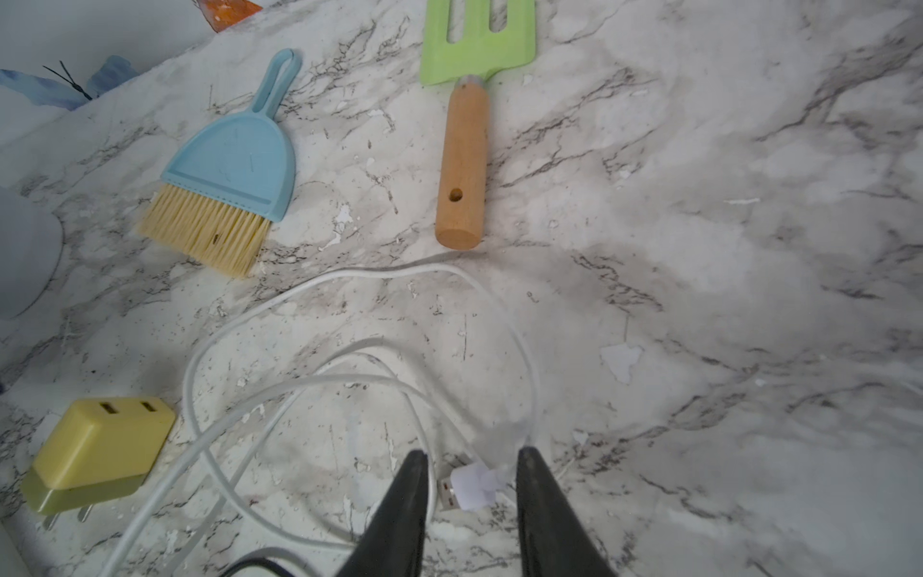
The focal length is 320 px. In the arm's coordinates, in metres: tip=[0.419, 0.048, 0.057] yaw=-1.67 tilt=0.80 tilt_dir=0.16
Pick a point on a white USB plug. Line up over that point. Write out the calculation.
White USB plug: at (470, 488)
Where the gripper would land: (494, 446)
Error right in the picture ≈ -0.010 m
Error up in the picture ≈ -0.015 m
Picture right, in the arm's axes = (cos(yaw), sin(yaw)) = (cos(-1.67), sin(-1.67)) = (-0.099, -0.995)
Picture up, in the arm's axes = (-sin(yaw), cos(yaw)) = (0.995, -0.099)
Move = error right × picture right + error up × picture up = -0.010 × (-0.099, -0.995) + (-0.015) × (0.995, -0.099) = (-0.014, 0.011) m
Target = tip + move = (0.419, 0.048) + (-0.014, 0.011) = (0.405, 0.059) m
Distance to move = √((-0.014)² + 0.011²) = 0.018 m
Lined up before moving (within 0.02 m)? 0.018 < 0.02, so yes
